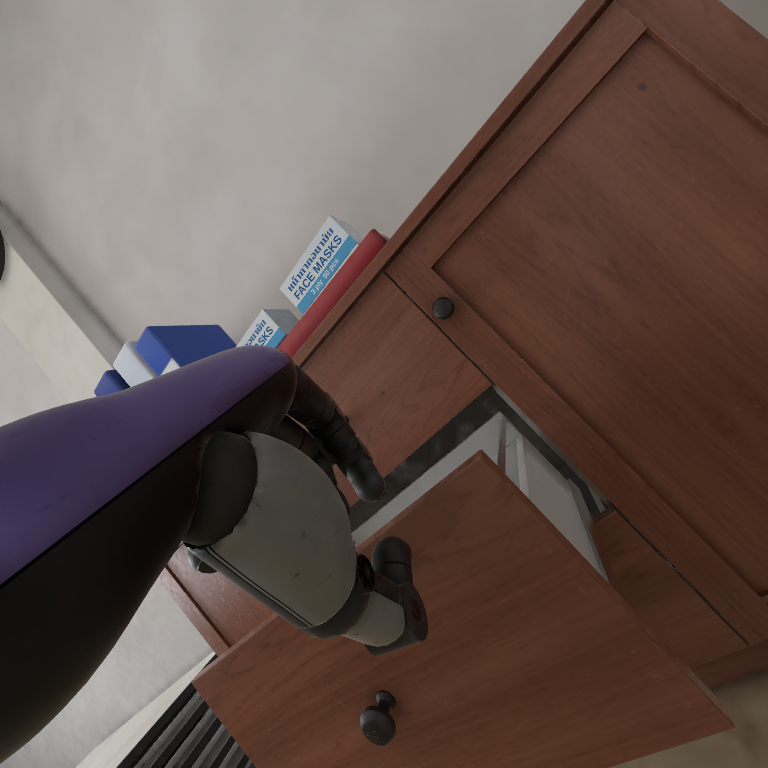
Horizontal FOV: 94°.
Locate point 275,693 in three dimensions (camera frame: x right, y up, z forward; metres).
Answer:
(-0.122, -0.348, 0.398)

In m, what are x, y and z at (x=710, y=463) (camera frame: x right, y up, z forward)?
(0.454, -0.110, 0.491)

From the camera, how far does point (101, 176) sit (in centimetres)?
129.8

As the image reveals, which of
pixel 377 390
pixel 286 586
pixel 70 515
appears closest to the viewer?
pixel 70 515

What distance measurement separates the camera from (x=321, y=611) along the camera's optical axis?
0.143 metres

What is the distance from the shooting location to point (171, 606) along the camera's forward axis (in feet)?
5.251

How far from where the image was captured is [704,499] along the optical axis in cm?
50.1

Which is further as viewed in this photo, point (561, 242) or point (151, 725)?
point (151, 725)

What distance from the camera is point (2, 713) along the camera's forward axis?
6.5 cm

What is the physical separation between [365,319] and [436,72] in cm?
74.0

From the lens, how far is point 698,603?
0.519m

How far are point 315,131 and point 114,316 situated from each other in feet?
3.471

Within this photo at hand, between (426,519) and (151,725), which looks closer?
(426,519)

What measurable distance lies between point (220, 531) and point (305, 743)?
454 millimetres

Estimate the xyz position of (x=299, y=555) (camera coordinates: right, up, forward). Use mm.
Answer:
(-31, -62, 129)

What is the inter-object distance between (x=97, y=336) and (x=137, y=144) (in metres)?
0.706

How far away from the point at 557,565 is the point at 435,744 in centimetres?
23.1

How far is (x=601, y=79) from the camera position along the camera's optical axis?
45.3 centimetres

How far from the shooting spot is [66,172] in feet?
4.432

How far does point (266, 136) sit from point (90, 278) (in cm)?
94.3

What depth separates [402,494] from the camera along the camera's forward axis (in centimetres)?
69.3

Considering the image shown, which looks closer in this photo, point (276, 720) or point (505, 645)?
point (505, 645)

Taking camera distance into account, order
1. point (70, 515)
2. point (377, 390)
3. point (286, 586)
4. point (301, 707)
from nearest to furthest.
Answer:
point (70, 515), point (286, 586), point (301, 707), point (377, 390)
